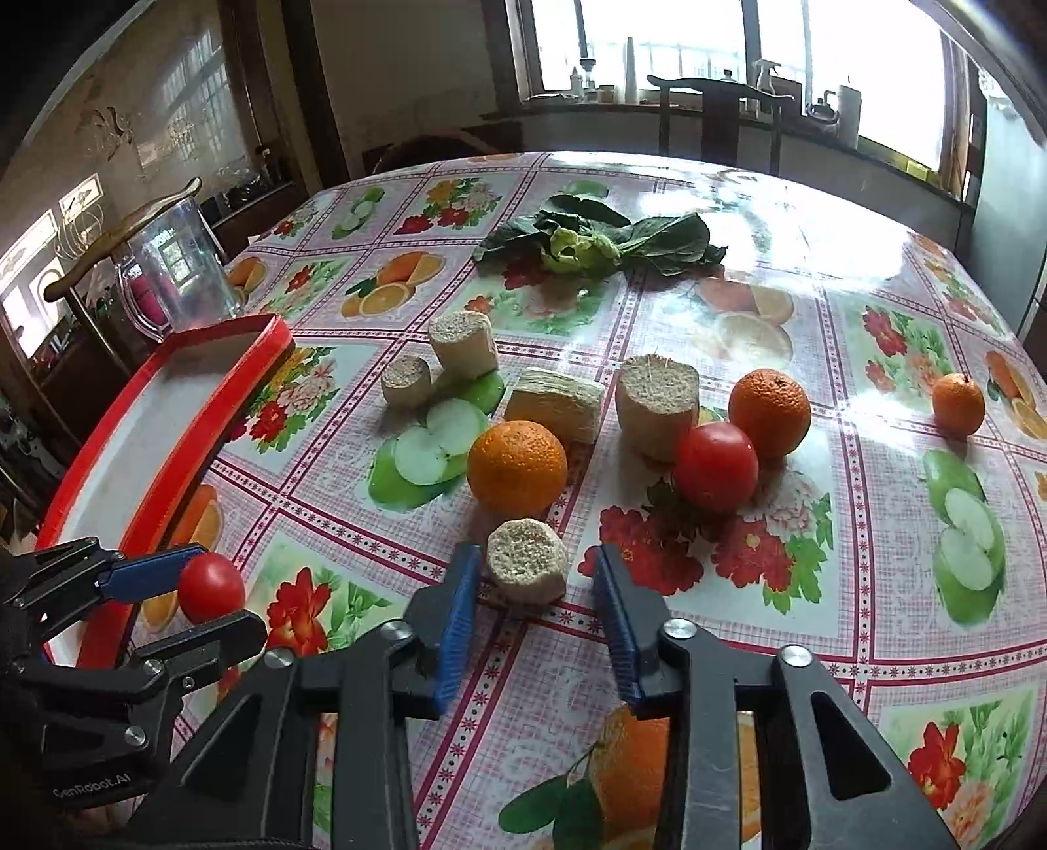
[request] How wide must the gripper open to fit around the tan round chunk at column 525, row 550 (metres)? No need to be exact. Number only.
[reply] 0.02
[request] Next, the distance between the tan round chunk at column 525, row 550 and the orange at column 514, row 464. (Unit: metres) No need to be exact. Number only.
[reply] 0.03
